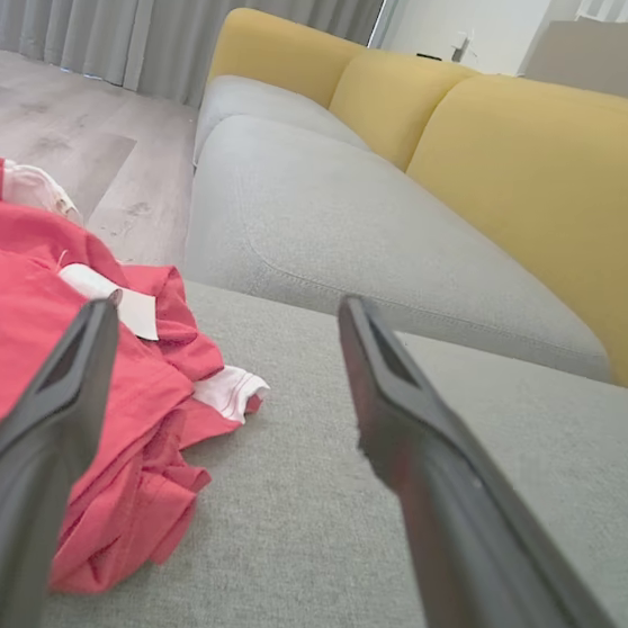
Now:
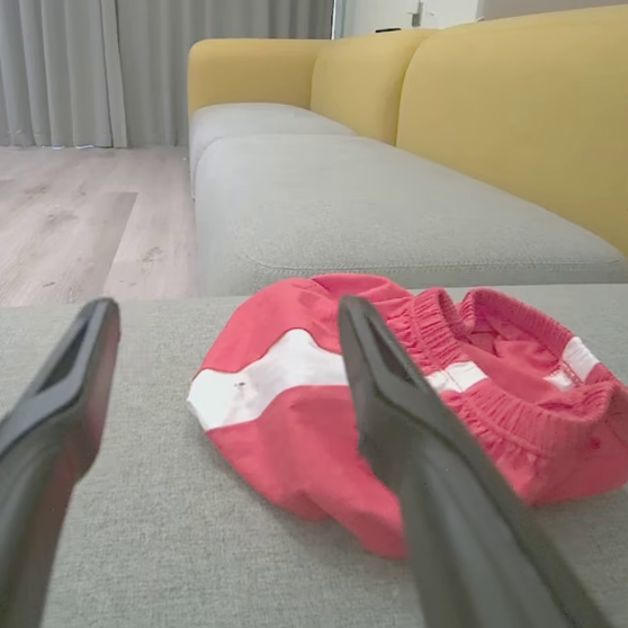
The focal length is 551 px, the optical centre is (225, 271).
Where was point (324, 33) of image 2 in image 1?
[362, 38]
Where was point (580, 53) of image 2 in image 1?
[620, 143]
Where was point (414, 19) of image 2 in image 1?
[456, 54]
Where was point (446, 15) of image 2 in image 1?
[489, 60]
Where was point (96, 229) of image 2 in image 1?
[87, 166]
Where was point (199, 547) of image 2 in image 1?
[194, 591]
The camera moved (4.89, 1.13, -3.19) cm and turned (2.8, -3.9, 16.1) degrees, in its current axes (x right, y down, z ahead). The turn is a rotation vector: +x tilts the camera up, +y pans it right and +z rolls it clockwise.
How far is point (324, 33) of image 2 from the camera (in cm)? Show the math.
In image 1: (362, 38)
Lens distortion: small
Corrected for the turn = (362, 38) rotated by (-2.8, 3.9, -16.1) degrees = (332, 32)
Disparity in x = 332 − 324 = 8 px, too small to triangulate
Depth by eye ≈ 354.5 cm
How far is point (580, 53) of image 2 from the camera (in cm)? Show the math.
In image 1: (620, 143)
Lens distortion: too large to triangulate
Depth by eye ≈ 90.2 cm
